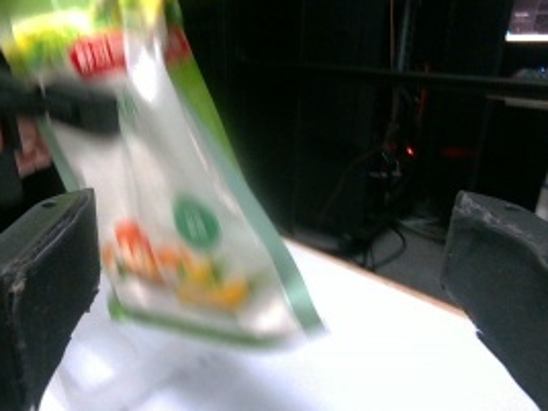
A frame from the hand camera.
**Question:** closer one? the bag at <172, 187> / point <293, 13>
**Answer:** Comparing the bag at <172, 187> and point <293, 13>, the smaller distance from the camera belongs to the bag at <172, 187>.

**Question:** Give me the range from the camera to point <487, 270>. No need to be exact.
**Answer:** From the look of it, point <487, 270> is 0.09 metres from the camera.

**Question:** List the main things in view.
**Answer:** A white and green food bag, a white table, dark gripper fingers, and some cables in the dark background are in view.

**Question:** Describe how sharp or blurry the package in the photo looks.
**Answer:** Blurry, as if moving

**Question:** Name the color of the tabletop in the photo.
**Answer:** White

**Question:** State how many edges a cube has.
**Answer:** A cube has 12 edges.

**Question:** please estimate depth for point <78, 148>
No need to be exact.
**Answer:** From the viewpoint of this photo, point <78, 148> is 0.22 metres away.

